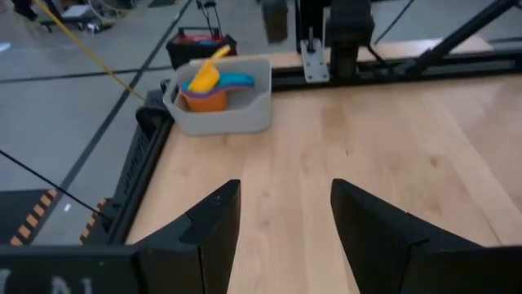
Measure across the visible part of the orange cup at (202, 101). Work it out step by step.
Real span ≈ 7.7 cm
Edge pixels: (187, 103), (226, 100)
Span in the image = √((226 − 187)² + (103 − 100)²) = 39 px
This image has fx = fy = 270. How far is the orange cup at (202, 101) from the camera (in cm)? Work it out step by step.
Depth = focal length × real span ÷ span in the image = 270 × 7.7 ÷ 39 = 53.3 cm
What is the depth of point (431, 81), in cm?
54.5
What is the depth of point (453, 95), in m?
0.507
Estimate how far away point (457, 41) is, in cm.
48.5
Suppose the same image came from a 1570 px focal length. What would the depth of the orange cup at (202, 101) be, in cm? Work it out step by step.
Depth = focal length × real span ÷ span in the image = 1570 × 7.7 ÷ 39 = 310.0 cm
